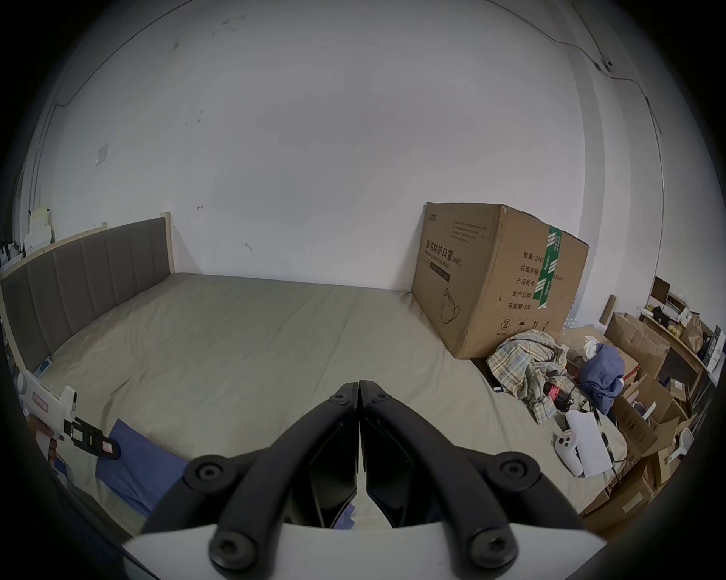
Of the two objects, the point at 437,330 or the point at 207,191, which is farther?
the point at 207,191

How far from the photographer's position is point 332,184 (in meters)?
0.94

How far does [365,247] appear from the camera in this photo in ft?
3.52

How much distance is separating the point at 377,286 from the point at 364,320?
1.231 ft

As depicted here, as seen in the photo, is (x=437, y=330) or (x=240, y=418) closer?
(x=240, y=418)

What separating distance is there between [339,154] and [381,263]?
23.37 inches

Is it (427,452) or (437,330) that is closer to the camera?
(427,452)

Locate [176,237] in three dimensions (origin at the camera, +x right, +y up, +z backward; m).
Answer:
(-1.130, 0.320, -0.955)

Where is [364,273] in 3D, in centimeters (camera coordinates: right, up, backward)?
(0.7, 8.9, -112.4)

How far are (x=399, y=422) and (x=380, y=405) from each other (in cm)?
1.3

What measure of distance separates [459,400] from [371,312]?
19.65 inches

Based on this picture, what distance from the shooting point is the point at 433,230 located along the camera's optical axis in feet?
3.04

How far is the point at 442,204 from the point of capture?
33.27 inches

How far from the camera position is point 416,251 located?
3.592ft

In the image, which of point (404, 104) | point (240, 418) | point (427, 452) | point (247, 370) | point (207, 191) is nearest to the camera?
point (427, 452)

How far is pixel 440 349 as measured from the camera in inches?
26.95

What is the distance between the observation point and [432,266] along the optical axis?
0.92m

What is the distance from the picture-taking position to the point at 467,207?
644 millimetres

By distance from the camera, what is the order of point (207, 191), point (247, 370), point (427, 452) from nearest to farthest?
point (427, 452), point (247, 370), point (207, 191)

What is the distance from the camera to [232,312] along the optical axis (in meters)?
0.72

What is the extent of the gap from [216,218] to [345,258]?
75.2cm

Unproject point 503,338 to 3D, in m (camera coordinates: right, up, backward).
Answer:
(0.475, -0.161, -0.617)

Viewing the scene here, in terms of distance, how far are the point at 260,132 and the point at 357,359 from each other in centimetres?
112.7
